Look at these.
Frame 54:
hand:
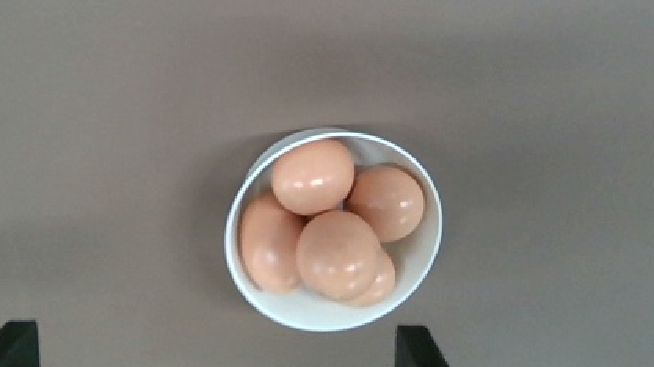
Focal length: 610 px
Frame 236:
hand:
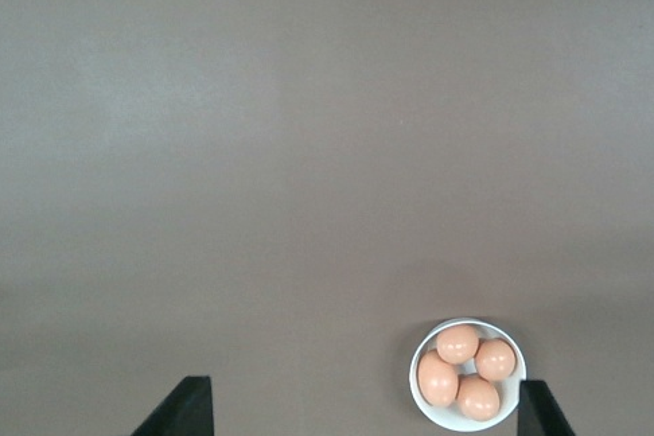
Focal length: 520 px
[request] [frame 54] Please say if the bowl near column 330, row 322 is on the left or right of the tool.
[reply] right
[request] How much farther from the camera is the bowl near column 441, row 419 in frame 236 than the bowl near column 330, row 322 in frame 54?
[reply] 7.4 inches
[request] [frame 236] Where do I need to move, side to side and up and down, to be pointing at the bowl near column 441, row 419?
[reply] 2.1 inches right, 8.1 inches down
